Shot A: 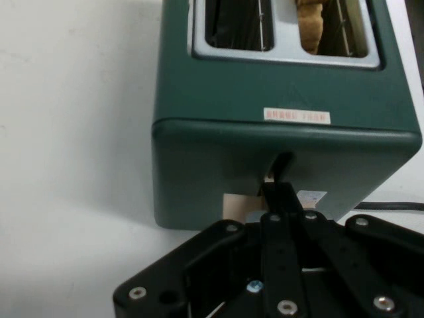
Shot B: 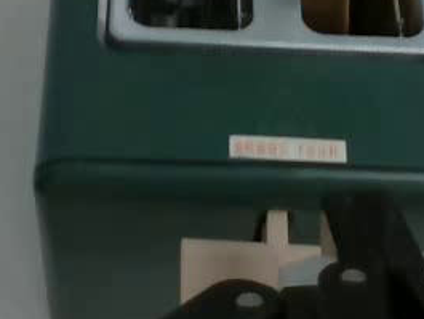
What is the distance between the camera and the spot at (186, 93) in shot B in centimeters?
About 26.5 cm.

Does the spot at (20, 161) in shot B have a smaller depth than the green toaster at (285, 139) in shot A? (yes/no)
No.

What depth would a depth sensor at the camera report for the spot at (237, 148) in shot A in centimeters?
About 19.1 cm.

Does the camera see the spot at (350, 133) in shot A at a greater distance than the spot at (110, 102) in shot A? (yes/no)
No.

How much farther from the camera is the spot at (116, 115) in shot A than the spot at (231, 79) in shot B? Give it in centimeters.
10.8 cm.

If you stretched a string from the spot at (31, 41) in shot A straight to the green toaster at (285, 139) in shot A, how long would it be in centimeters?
About 32.1 cm.

